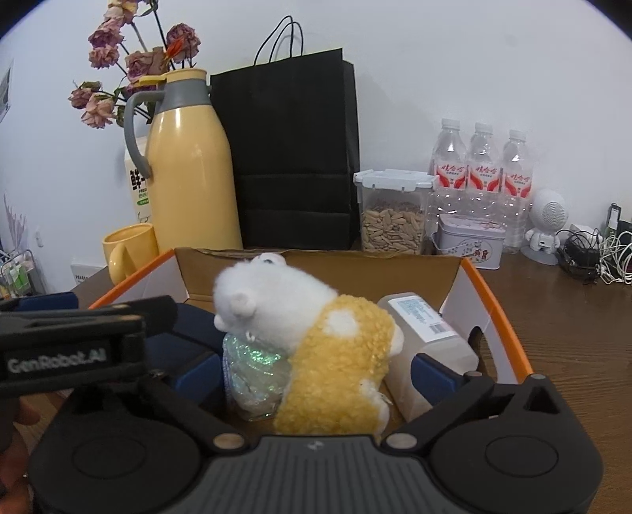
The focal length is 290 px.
What distance is there between the spot at <385, 177> and the spot at <486, 460>? In cm, please.
Answer: 40.0 cm.
Is the spot at <441, 248> in excess of 30 cm from the lens?
Answer: Yes.
How far into the scene is the spot at <265, 51>, counting from the camera? In cm, please.
Answer: 44.2 cm.
I want to know how far the spot at <153, 66> is from the camera. In cm, please.
Answer: 32.8 cm.
Is the spot at <392, 169> more than 68 cm from where the picture was taken?
Answer: No.
Camera-wise, the spot at <385, 177> or the spot at <486, 460>, which is closer?
Answer: The spot at <486, 460>.
Camera distance of the spot at <399, 93>? In cm, please.
Answer: 43.0 cm.
